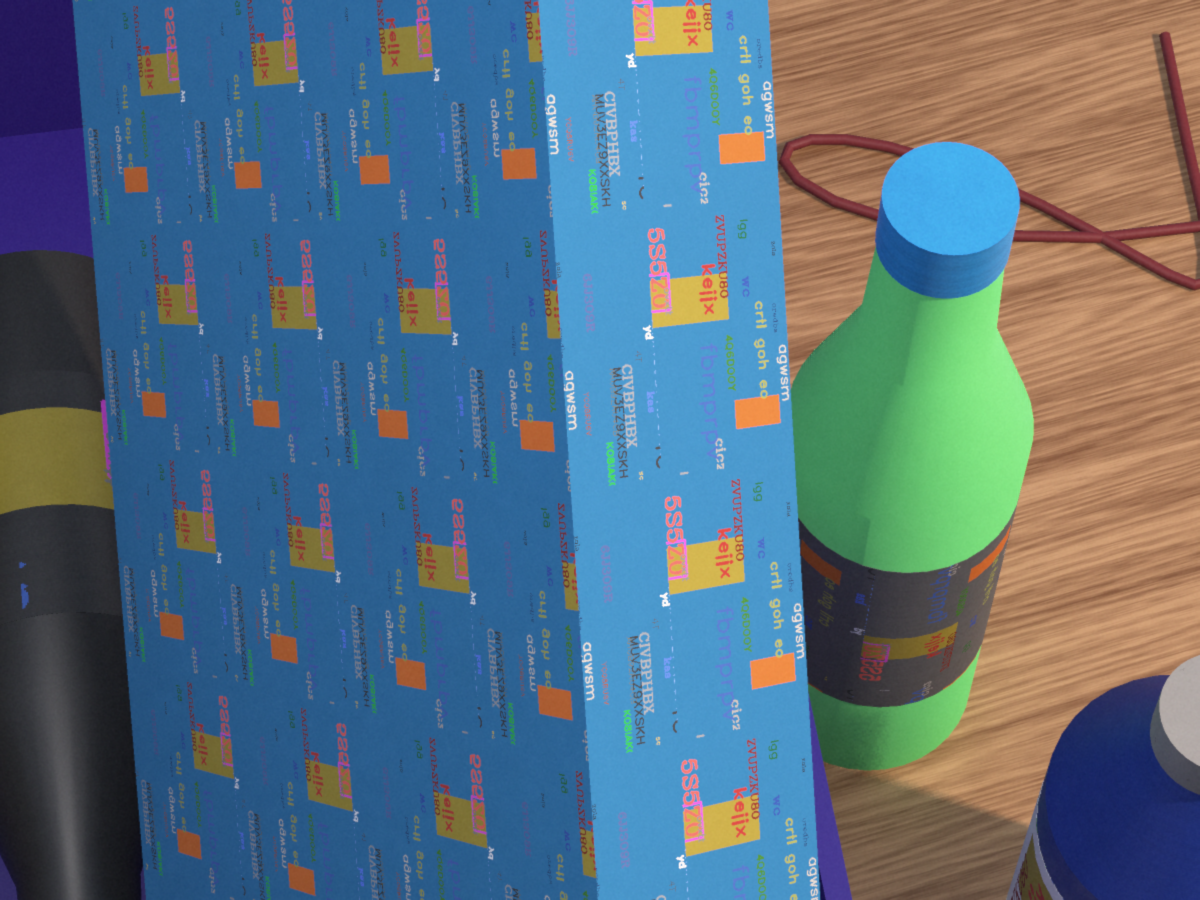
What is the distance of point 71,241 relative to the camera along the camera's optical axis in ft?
3.123

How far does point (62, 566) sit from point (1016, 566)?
271mm

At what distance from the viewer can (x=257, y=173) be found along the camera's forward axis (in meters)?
0.702

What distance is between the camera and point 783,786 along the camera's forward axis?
2.140 ft

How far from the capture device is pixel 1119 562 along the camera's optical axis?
35.57 inches

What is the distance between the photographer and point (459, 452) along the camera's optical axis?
648 millimetres

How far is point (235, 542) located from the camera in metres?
0.730

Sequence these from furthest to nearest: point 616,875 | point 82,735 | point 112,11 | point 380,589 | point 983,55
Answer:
1. point 983,55
2. point 82,735
3. point 112,11
4. point 380,589
5. point 616,875

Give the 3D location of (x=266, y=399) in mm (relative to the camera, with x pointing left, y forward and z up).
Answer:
(75, 710, 11)

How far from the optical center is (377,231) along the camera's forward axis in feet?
2.177

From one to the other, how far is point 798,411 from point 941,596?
0.064 meters

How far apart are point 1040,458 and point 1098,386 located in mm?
31

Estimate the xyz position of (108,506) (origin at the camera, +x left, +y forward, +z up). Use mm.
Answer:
(131, 844, -15)

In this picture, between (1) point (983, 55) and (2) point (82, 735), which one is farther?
(1) point (983, 55)

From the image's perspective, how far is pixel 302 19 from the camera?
67.8 cm

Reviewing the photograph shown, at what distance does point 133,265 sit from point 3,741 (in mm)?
137

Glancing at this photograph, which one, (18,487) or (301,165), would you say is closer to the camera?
(301,165)
